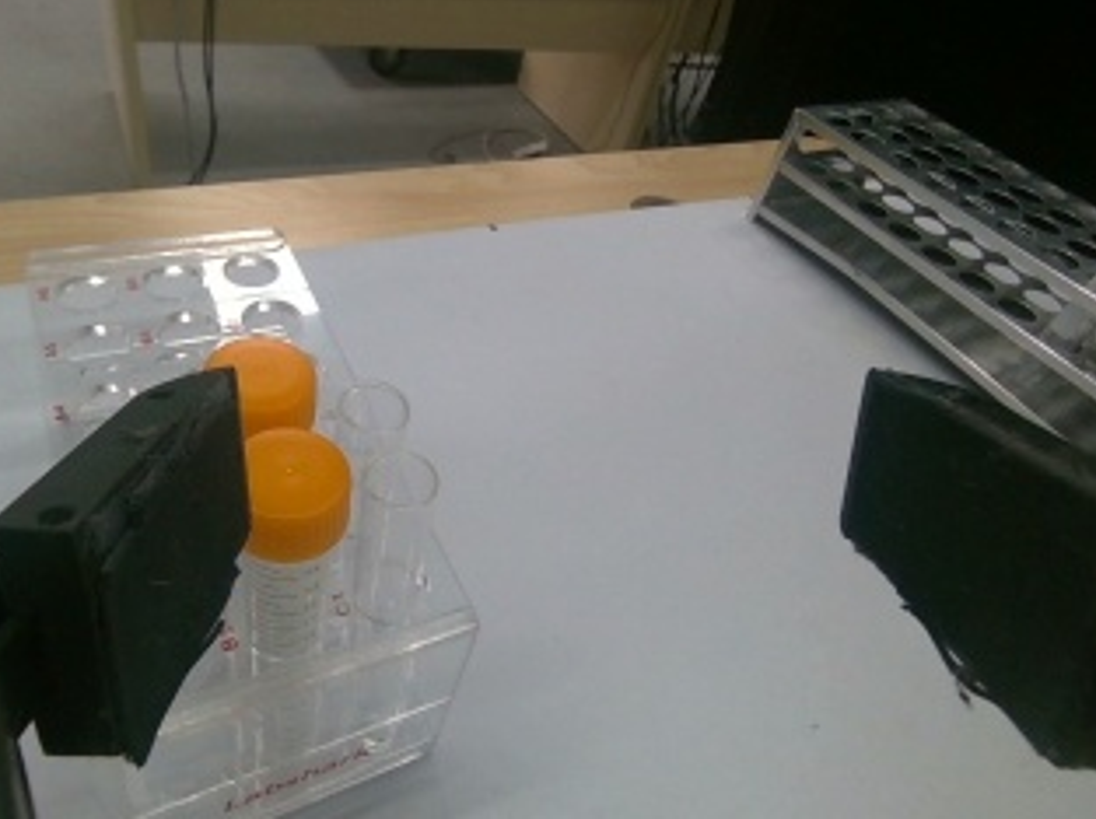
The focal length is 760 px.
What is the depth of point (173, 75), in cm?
191.0
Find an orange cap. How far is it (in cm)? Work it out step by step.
Pixel: (295, 460)
Edges: (297, 432), (297, 561)
Size in pixels = 561 - 432 = 129 px
Physical size ~ 2.1 cm
Depth = focal length * physical size / size in pixels = 760 * 2.1 / 129 = 12.4 cm
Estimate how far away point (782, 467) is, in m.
0.32
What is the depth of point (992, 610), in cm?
7.7
